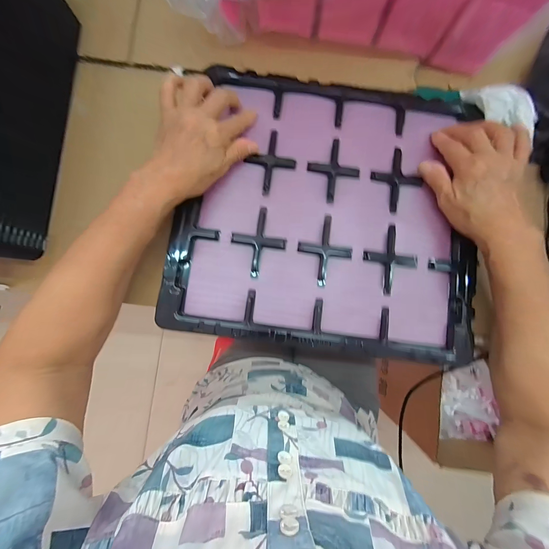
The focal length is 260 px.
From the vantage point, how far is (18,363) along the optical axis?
22.8 cm

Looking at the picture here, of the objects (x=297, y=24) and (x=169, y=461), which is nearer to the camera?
(x=169, y=461)

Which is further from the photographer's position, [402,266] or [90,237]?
[402,266]

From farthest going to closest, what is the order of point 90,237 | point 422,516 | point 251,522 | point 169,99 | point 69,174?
point 69,174, point 169,99, point 90,237, point 422,516, point 251,522

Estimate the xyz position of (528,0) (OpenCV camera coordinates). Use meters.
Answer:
(0.270, -0.290, 0.273)

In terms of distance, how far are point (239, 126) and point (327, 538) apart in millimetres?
386

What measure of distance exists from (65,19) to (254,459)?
548mm

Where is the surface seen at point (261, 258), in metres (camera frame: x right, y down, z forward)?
(-0.016, -0.020, 0.316)

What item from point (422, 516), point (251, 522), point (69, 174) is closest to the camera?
point (251, 522)

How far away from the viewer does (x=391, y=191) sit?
0.330 meters

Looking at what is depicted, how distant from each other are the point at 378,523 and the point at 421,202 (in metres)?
0.325

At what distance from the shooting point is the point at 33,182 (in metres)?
0.301

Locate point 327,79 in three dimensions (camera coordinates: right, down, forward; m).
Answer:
(0.070, -0.255, 0.337)

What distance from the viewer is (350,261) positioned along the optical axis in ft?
1.043

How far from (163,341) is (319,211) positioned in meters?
0.933

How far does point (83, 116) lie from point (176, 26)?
0.176 m

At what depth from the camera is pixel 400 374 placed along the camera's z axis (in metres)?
0.793

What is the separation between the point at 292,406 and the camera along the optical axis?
313 millimetres

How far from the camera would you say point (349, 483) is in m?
0.220

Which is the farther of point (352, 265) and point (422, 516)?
point (352, 265)

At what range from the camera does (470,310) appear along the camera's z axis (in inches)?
12.33

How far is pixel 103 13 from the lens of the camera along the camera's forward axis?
354mm

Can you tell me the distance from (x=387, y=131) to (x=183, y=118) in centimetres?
25.7
